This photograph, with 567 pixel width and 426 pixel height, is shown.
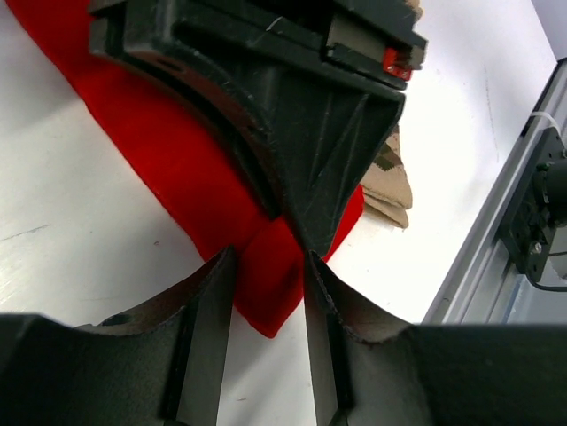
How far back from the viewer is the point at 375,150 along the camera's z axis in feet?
0.48

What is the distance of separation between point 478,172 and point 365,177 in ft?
0.55

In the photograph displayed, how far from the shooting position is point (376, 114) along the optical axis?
0.14 meters

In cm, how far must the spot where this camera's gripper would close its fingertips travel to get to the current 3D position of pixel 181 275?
4.0

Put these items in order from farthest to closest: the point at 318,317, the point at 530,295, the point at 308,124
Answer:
1. the point at 530,295
2. the point at 308,124
3. the point at 318,317

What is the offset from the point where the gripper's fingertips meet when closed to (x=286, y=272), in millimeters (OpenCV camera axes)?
(8, 9, 11)

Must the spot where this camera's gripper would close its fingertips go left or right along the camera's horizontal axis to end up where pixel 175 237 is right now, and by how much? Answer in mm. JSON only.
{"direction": "left", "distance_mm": 41}

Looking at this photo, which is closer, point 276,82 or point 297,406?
point 276,82

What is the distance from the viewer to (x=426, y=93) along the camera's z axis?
28.5cm

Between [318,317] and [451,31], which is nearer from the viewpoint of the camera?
[318,317]

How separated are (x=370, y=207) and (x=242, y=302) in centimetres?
11.2

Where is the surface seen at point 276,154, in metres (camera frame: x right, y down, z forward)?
(-0.002, -0.021, 0.119)

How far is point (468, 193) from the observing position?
0.30 m

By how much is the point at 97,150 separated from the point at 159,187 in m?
0.03

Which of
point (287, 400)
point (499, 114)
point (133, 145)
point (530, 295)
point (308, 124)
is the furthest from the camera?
point (499, 114)

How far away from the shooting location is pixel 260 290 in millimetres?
157

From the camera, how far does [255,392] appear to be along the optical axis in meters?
0.16

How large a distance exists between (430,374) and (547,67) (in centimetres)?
59.5

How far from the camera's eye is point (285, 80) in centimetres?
10.8

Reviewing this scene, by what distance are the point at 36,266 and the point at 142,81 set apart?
84mm

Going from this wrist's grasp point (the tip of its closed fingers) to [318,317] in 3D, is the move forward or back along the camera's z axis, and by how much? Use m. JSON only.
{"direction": "back", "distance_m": 0.060}

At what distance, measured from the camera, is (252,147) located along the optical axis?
125mm

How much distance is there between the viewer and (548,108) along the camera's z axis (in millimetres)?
436

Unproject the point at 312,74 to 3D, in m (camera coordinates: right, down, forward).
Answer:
(0.009, -0.044, 0.109)

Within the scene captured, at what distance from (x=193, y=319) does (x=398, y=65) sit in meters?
0.11

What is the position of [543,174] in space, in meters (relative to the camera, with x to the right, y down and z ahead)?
(0.266, -0.042, 0.349)

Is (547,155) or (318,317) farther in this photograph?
(547,155)
